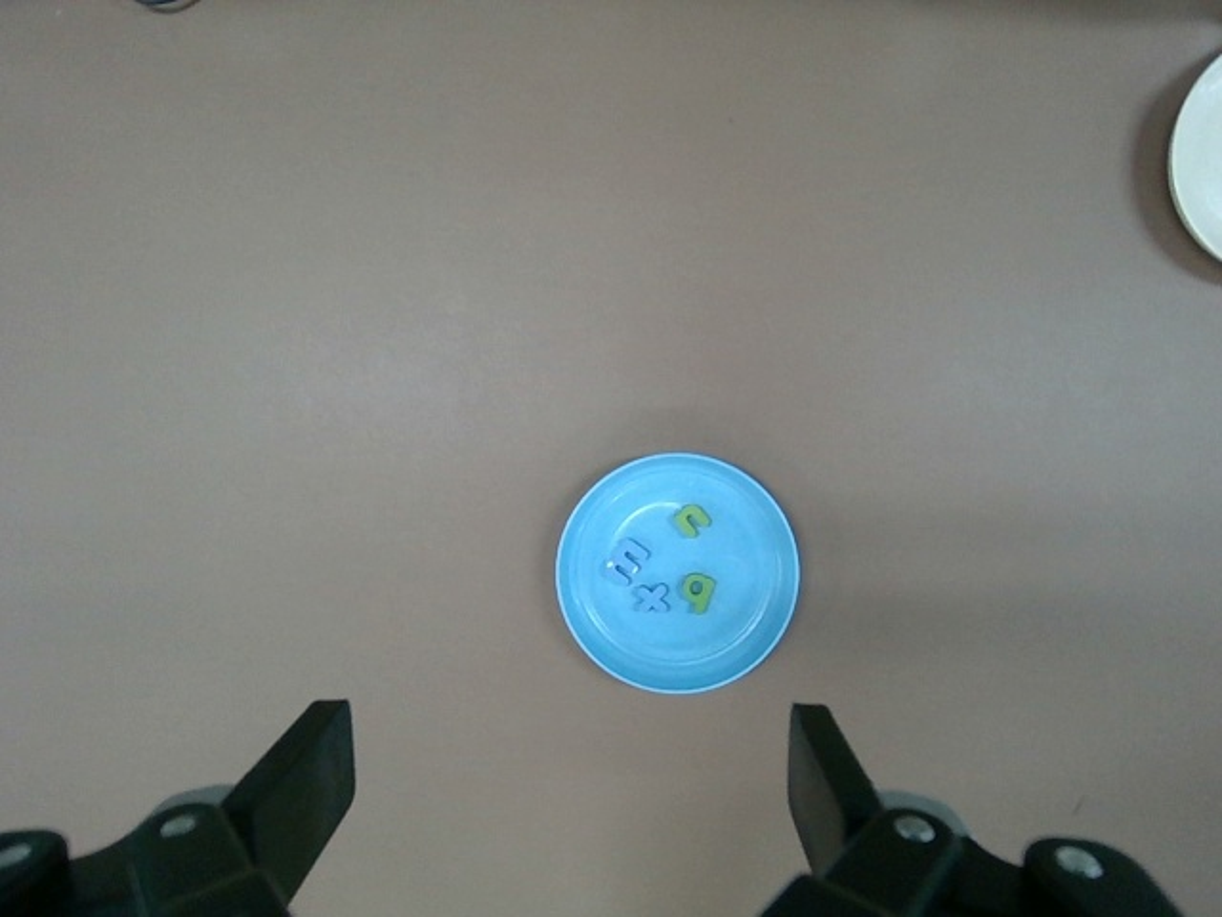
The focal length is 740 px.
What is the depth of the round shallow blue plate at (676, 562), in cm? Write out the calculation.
Real size ≈ 20.0 cm
Edge pixels: (556, 573), (799, 573)
Size in pixels = 799 − 556 = 243 px
Depth = focal length × real size ÷ size in pixels = 740 × 20.0 ÷ 243 = 60.9 cm
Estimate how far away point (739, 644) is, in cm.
62.0
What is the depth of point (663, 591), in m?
0.63
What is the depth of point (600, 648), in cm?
62.2
